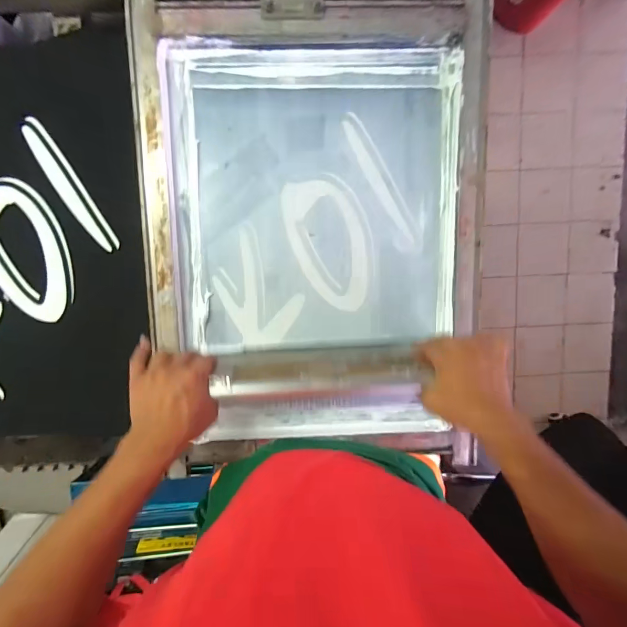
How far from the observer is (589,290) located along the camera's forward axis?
5.019 feet

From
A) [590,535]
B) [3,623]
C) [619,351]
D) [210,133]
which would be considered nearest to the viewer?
[3,623]

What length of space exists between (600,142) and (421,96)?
1331 millimetres

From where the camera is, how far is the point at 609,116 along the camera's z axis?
4.782 feet

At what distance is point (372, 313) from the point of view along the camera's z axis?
0.560 m

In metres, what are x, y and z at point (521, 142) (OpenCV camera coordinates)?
(0.800, -0.656, 1.475)

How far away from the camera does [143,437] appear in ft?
1.246

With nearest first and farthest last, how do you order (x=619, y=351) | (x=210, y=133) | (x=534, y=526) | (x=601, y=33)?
1. (x=534, y=526)
2. (x=210, y=133)
3. (x=601, y=33)
4. (x=619, y=351)

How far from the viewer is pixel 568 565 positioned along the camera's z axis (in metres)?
0.344

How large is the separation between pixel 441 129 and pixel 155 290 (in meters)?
0.478

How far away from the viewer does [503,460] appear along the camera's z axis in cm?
40.3

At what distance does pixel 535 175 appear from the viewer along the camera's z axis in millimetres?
1469

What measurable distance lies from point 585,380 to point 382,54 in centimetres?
157.2

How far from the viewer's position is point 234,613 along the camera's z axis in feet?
0.655

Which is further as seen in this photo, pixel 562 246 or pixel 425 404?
pixel 562 246

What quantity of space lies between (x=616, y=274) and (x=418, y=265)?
1454 millimetres

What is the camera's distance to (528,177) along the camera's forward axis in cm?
147.0

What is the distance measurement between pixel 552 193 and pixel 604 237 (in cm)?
27.3

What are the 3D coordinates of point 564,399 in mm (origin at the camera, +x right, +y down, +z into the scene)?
(1043, 363, 1546)

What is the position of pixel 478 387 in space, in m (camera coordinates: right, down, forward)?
(0.188, 0.086, 0.422)

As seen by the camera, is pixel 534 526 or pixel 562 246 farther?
pixel 562 246

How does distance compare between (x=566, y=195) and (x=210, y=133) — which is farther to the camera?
(x=566, y=195)

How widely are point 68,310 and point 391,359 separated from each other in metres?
0.474
